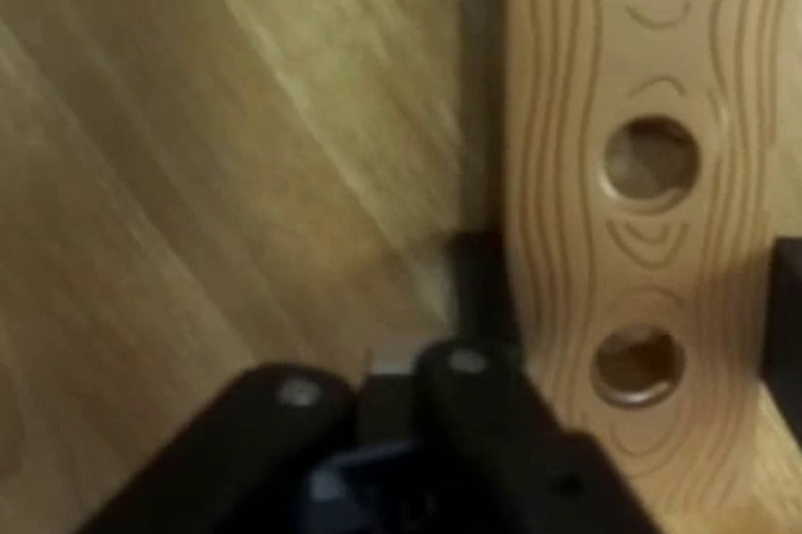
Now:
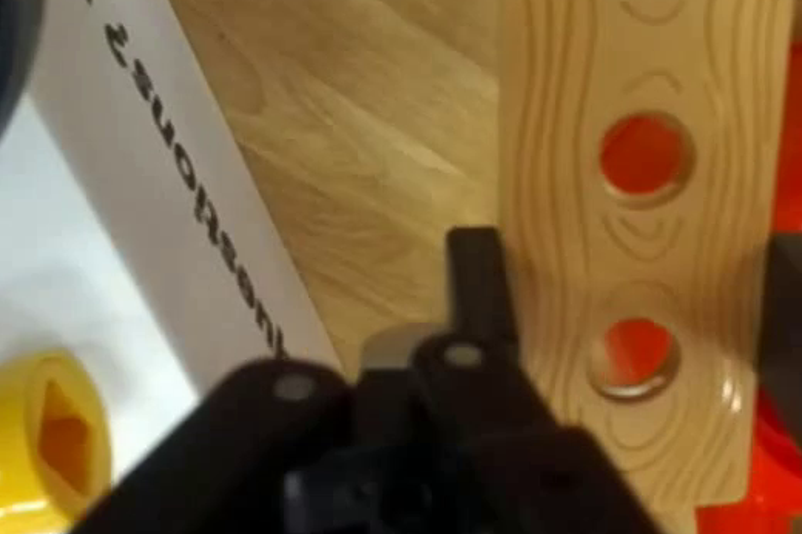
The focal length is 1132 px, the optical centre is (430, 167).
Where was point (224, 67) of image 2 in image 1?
out of view
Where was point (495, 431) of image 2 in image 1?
on the gripper
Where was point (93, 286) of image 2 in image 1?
out of view
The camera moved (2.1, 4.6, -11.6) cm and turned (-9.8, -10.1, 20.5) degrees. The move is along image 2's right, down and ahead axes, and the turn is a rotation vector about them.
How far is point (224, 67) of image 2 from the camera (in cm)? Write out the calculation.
In image 1: out of view, so can't triangulate
Estimated depth ≈ 29.7 cm
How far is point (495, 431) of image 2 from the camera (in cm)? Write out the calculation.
In image 1: it moves with the camera, so can't triangulate
Estimated depth ≈ 10.7 cm
